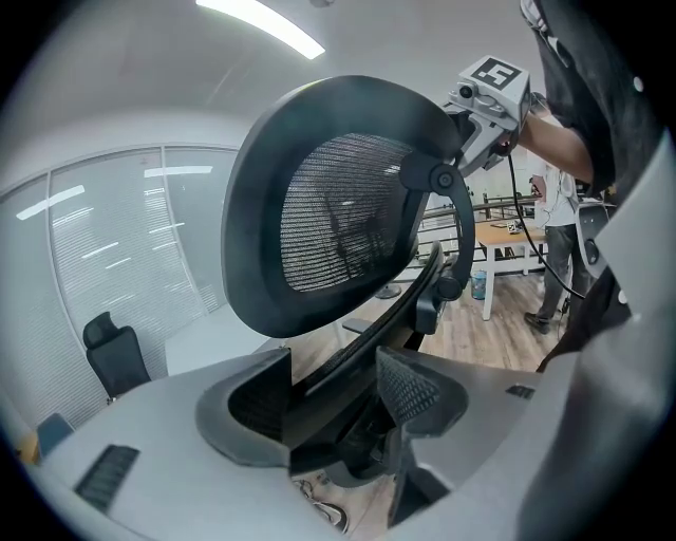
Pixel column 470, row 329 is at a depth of 1061 millimetres.
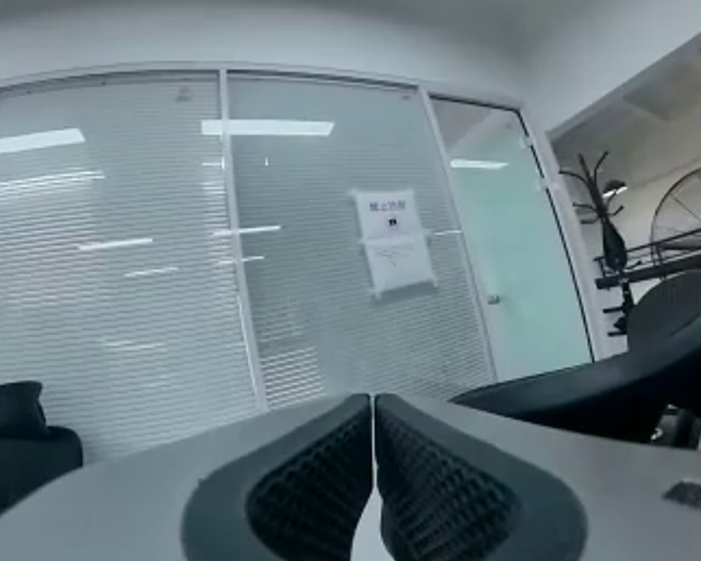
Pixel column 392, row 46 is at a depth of 1514 millimetres.
